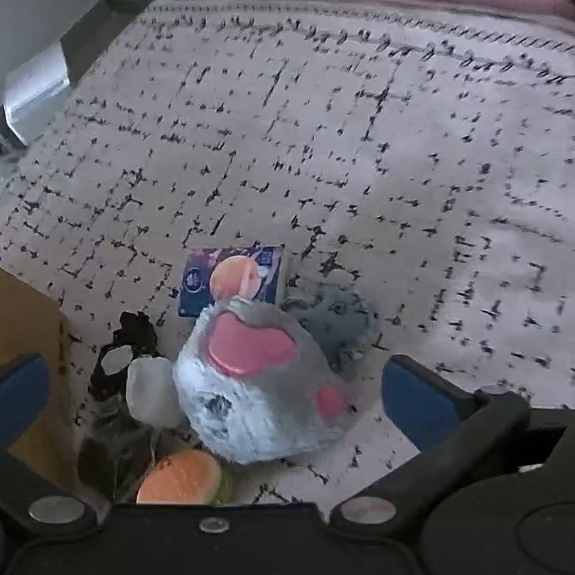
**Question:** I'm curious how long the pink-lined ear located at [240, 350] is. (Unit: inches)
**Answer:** approximately 1.8 inches

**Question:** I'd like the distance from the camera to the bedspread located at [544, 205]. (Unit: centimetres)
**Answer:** approximately 30.5 centimetres

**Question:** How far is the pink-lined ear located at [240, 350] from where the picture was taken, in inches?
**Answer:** approximately 10.7 inches

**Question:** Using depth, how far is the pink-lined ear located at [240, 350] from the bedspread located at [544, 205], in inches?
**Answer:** approximately 8.8 inches

